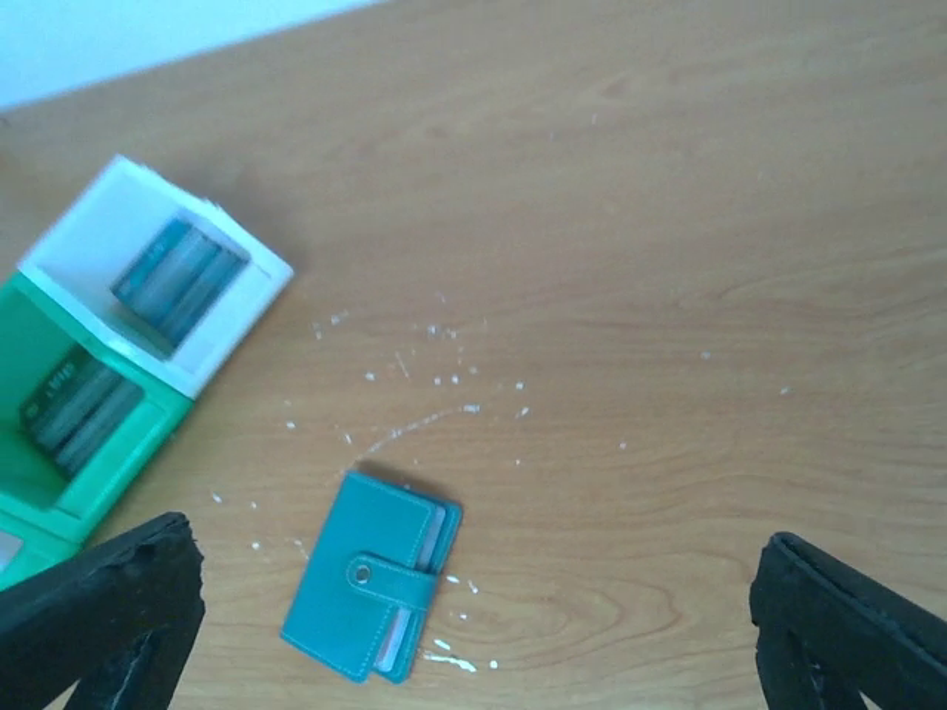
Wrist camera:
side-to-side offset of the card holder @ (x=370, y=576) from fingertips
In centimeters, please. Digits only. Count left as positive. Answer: +6.4
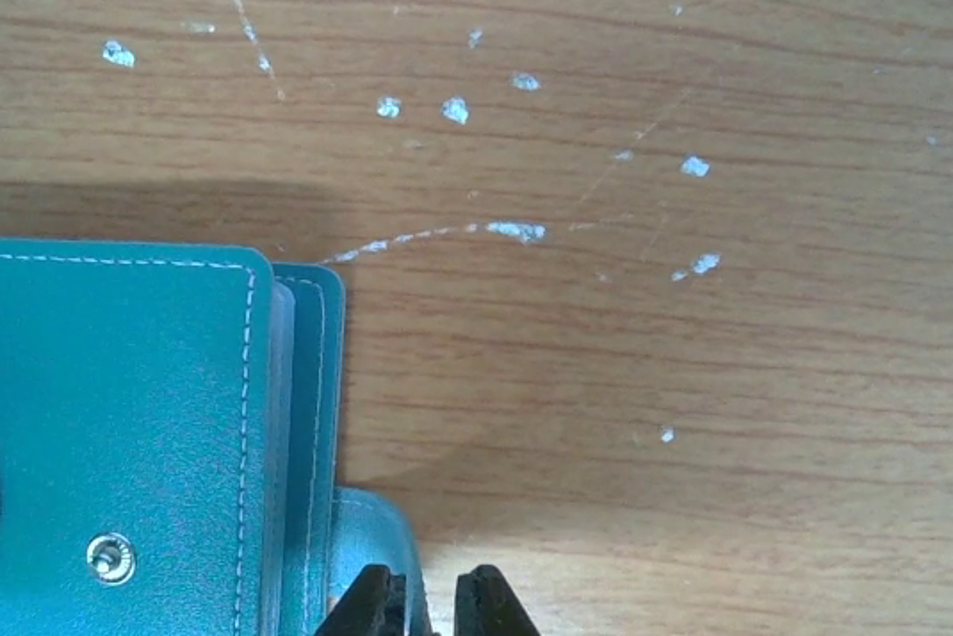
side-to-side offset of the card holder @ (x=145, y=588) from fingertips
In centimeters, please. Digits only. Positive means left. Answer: +4.8
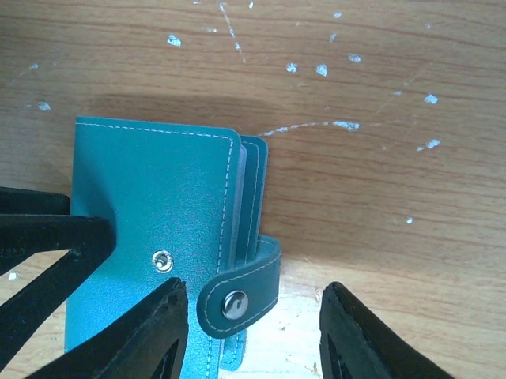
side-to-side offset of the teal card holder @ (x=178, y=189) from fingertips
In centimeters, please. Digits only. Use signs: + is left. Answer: +3.0
